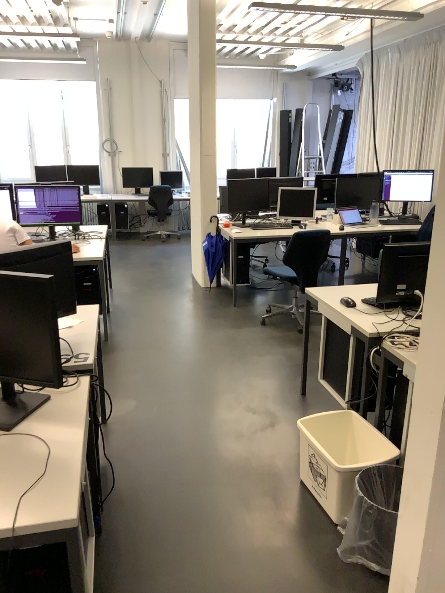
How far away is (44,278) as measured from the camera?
57.6 inches

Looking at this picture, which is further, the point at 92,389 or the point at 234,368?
the point at 234,368

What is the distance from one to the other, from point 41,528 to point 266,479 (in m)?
1.44

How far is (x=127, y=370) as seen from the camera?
3566mm

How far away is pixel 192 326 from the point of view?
4.48 metres

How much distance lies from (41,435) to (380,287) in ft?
6.20

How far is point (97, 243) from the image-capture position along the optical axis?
432cm

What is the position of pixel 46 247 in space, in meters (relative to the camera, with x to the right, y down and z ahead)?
(-0.79, -0.19, 2.23)

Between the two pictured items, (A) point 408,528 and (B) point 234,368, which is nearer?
(A) point 408,528

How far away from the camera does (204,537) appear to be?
6.75 feet

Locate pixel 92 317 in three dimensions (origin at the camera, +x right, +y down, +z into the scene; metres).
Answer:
(-0.64, 0.14, 2.46)

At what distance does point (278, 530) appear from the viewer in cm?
210

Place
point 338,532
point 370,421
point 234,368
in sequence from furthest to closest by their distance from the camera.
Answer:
point 234,368 > point 370,421 > point 338,532

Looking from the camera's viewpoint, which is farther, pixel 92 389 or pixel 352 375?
pixel 352 375

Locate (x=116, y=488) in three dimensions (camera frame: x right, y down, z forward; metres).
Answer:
(-0.50, 0.94, 2.34)

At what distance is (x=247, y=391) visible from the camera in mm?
3295

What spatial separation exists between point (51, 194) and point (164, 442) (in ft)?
8.98

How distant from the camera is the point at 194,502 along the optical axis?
2252mm

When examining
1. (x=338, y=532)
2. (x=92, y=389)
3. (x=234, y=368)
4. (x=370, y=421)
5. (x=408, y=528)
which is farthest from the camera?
(x=234, y=368)

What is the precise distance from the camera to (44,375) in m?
1.56

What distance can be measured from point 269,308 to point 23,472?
11.5 feet

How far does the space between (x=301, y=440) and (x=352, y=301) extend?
34.8 inches

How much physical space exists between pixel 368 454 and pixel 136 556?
1078mm
